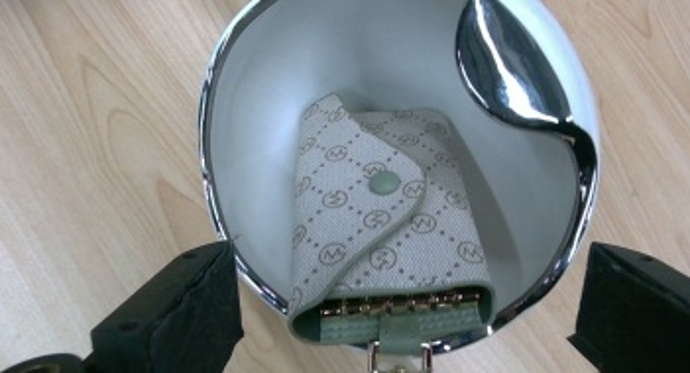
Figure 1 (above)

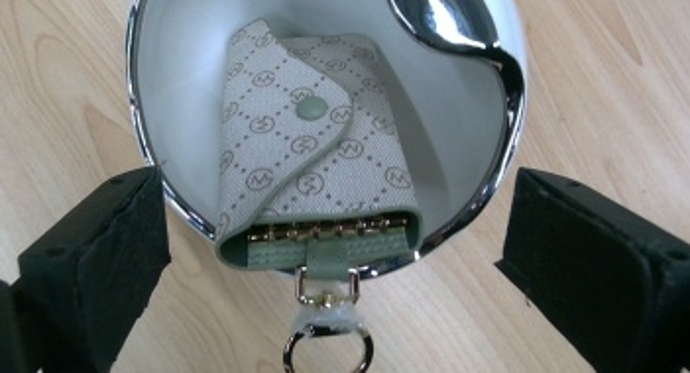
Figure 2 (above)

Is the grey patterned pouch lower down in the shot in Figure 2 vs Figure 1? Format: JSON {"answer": "no"}
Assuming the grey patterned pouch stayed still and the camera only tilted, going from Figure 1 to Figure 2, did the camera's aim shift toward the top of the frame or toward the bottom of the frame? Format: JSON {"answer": "toward the bottom of the frame"}
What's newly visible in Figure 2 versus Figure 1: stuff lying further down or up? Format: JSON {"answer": "down"}
